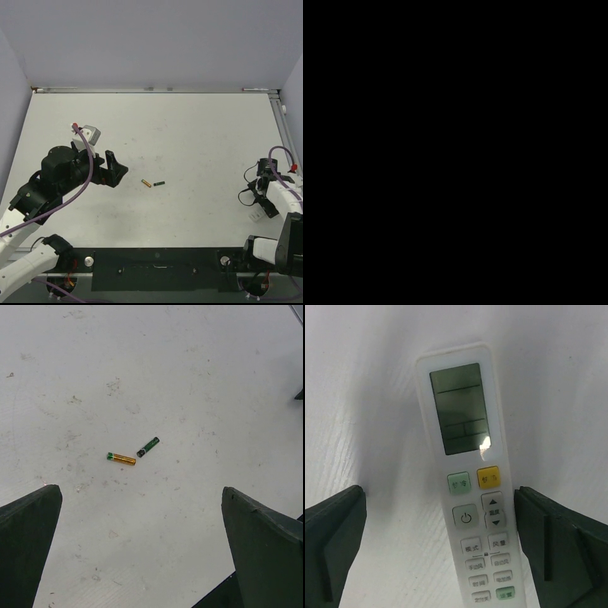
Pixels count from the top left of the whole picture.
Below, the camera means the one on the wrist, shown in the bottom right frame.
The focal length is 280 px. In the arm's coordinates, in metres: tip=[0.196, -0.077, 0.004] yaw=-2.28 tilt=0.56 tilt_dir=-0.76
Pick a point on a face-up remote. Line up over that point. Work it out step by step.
Face-up remote: at (469, 463)
Spot straight below the gripper: (439, 489)
Gap right in the image ≈ 0.014 m
Gap up in the image ≈ 0.022 m
Image right, in the arm's axes = (cos(yaw), sin(yaw)) = (cos(-2.28), sin(-2.28)) = (-0.651, -0.759)
Image up, in the arm's axes = (-sin(yaw), cos(yaw)) = (0.759, -0.651)
Move = gap right · image right + gap up · image up = 0.014 · (-0.651, -0.759) + 0.022 · (0.759, -0.651) = (0.008, -0.025) m
New position = tip + move = (0.196, -0.077) + (0.008, -0.025) = (0.204, -0.102) m
Length of the move = √(0.008² + (-0.025)²) = 0.026 m
Already lined up (within 0.02 m)? 0.026 ≥ 0.02, so no
